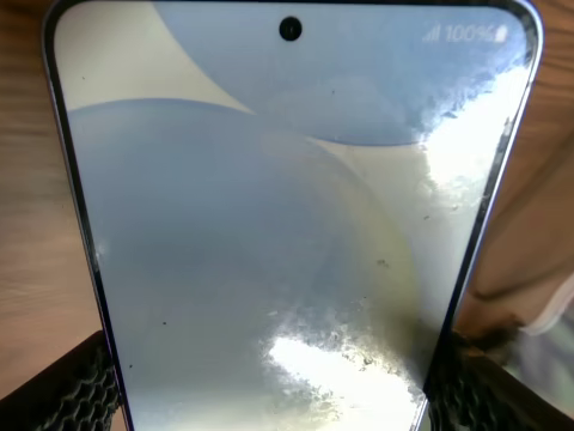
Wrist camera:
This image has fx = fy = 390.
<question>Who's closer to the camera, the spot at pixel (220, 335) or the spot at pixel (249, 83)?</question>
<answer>the spot at pixel (249, 83)</answer>
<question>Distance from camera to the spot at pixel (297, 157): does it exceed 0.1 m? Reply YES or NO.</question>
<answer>NO</answer>
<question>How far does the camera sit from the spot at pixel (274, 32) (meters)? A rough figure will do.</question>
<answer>0.06 m</answer>
